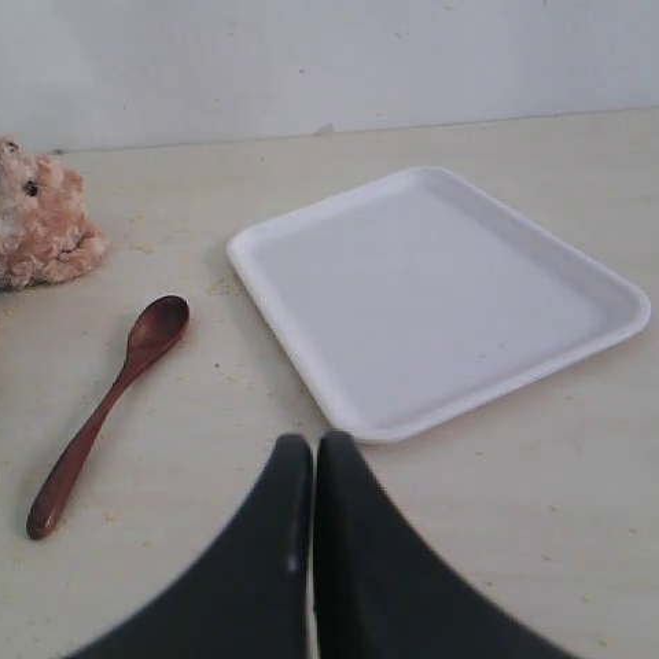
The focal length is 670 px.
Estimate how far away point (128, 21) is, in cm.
66.7
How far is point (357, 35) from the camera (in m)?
0.624
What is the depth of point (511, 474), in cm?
32.3
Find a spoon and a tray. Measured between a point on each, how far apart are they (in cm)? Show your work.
Spoon: at (161, 323), depth ~ 45.6 cm
Tray: at (413, 301), depth ~ 44.3 cm
Offset across the image ~ 16.9 cm
Depth offset = 45.6 - 44.3 = 1.3 cm
Distance = sqrt(offset across the image**2 + depth offset**2) = sqrt(16.9**2 + 1.3**2) = 16.9 cm
